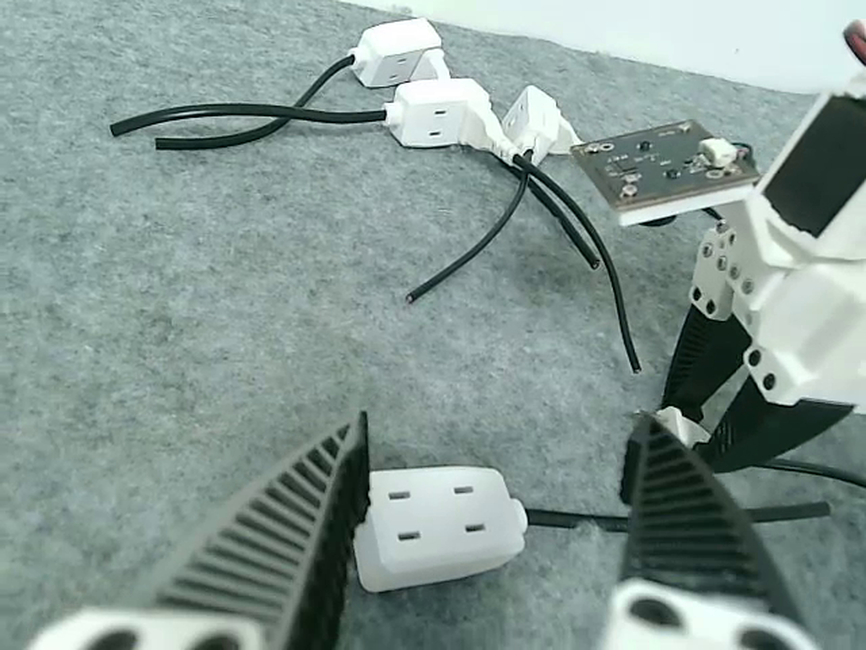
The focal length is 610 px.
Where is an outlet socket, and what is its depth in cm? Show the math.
Pixel: (436, 526)
Edges: (436, 467), (443, 579)
Apparent size = sqrt((443 - 436)^2 + (579 - 467)^2) = 112 px
Physical size: about 3.1 cm
Depth = focal length * physical size / apparent size = 610 * 3.1 / 112 = 16.9 cm
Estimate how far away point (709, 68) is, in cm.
52.7
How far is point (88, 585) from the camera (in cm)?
15.4
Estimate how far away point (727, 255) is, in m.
0.22
